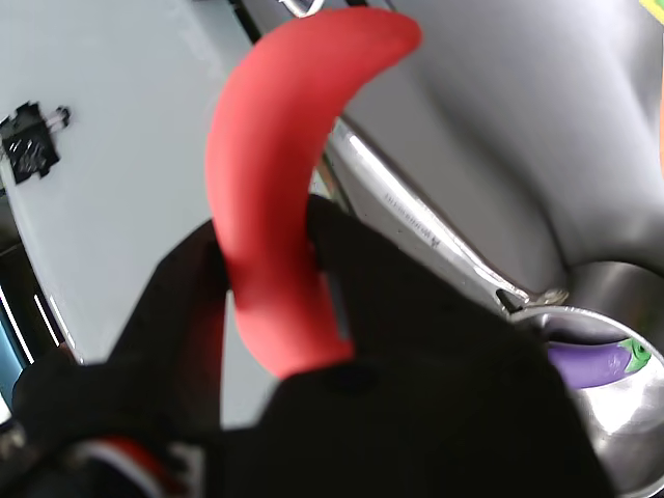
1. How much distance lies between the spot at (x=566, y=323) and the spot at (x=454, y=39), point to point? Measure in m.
0.276 m
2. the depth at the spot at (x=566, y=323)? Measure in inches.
Its depth is about 14.3 in.
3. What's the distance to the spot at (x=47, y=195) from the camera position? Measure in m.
Close to 0.417 m.
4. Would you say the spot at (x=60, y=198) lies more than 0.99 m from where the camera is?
no
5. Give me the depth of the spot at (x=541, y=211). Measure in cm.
I'd say 34.5 cm.
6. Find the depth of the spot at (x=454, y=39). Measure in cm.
Estimated at 33.4 cm.
